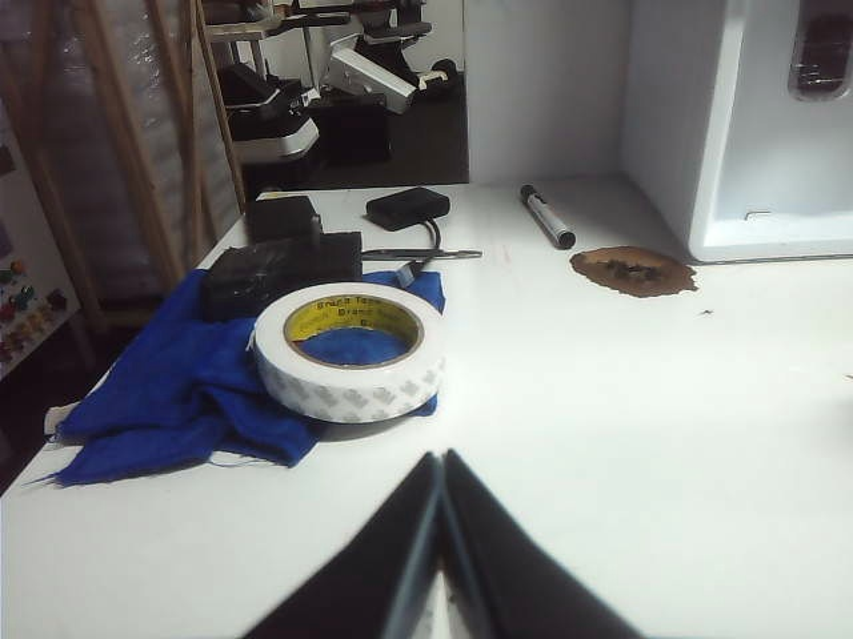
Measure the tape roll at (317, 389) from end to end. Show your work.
True size ~ 10.8 cm
Edge pixels: (255, 352), (443, 352)
Size in pixels = 443 - 255 = 188 px
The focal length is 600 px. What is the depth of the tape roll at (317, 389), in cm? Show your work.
Depth = focal length * true size / size in pixels = 600 * 10.8 / 188 = 34.5 cm
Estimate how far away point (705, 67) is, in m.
0.442
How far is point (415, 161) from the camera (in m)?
3.262
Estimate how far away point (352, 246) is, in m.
0.466
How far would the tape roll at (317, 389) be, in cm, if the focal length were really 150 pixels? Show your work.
Depth = focal length * true size / size in pixels = 150 * 10.8 / 188 = 8.6 cm
